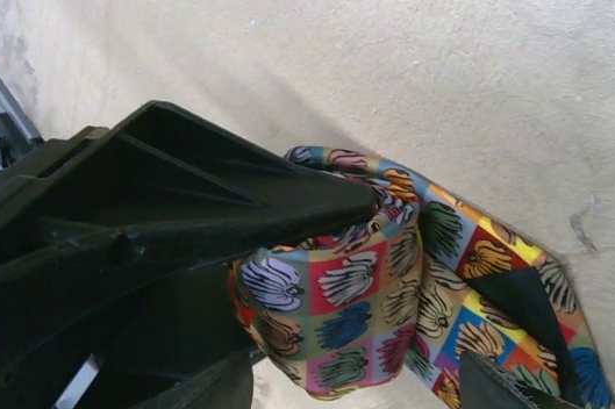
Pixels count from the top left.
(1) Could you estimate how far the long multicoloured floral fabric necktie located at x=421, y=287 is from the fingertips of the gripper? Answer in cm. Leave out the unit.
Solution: 3.7
